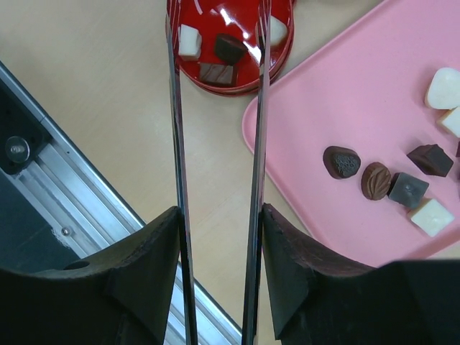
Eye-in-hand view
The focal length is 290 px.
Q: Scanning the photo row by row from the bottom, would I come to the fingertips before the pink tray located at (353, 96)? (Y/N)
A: Y
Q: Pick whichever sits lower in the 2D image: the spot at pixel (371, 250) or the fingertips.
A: the spot at pixel (371, 250)
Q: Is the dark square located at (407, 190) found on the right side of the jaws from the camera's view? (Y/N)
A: Y
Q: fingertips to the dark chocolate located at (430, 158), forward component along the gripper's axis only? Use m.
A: ~0.082m
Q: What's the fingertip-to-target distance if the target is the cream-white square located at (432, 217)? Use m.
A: ~0.212m
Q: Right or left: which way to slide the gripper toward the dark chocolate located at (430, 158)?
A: right
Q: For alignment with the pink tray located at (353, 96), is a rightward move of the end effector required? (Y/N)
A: Y
